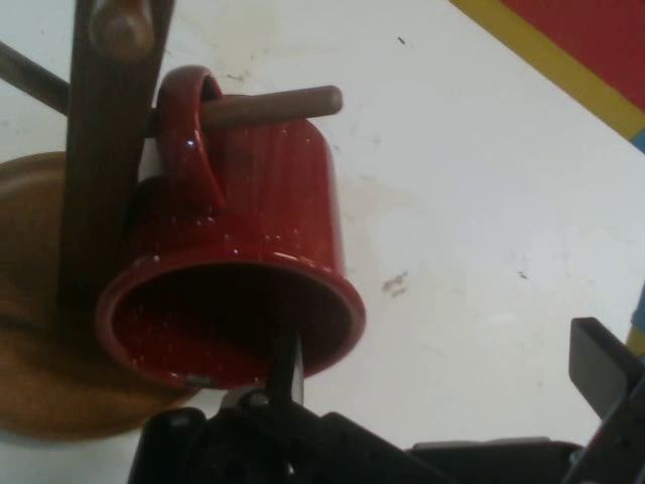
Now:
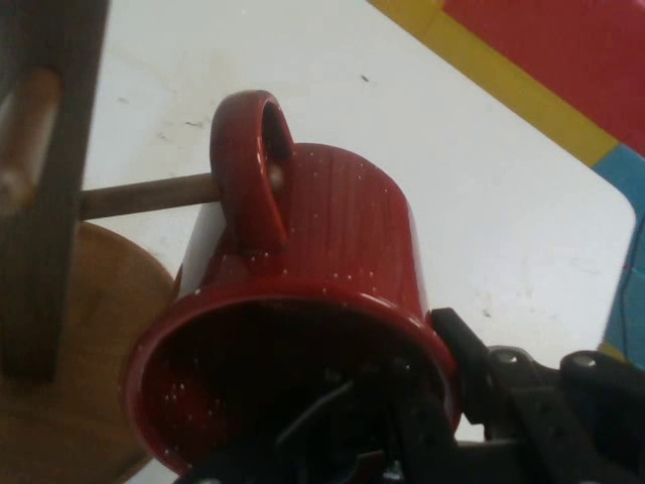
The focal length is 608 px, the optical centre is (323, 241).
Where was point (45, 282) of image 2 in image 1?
[107, 202]
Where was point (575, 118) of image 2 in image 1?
[609, 95]
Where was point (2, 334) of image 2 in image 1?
[58, 258]
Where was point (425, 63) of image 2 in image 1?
[463, 28]
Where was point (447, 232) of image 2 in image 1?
[484, 194]
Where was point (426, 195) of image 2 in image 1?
[463, 157]
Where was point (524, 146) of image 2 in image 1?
[561, 114]
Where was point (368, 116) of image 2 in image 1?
[406, 78]
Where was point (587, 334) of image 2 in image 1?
[622, 300]
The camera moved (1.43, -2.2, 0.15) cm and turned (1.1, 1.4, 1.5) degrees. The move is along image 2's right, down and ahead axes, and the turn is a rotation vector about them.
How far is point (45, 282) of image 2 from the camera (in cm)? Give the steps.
In image 1: (107, 202)
Lens distortion: small
Corrected for the turn = (107, 202) rotated by (-1.1, -1.4, -1.5) degrees = (90, 219)
Parallax in y = 219 - 282 = -63 px
Pixels from centre = 219 - 241 = -22 px
Depth = (focal length · move down - pixels from centre · move ahead) / parallax = (608 · (-2.2) - (-22) · 0.15) / (-63) = (-1337.6 - (-3.3)) / (-63) = -1334.3 / (-63) = 21.2 cm
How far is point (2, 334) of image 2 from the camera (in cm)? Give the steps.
In image 1: (58, 258)
Lens distortion: small
Corrected for the turn = (58, 258) rotated by (-1.1, -1.4, -1.5) degrees = (41, 277)
Parallax in y = 277 - 334 = -57 px
Pixels from centre = 277 - 241 = 36 px
Depth = (focal length · move down - pixels from centre · move ahead) / parallax = (608 · (-2.2) - 36 · 0.15) / (-57) = (-1337.6 - 5.4) / (-57) = -1343 / (-57) = 23.6 cm
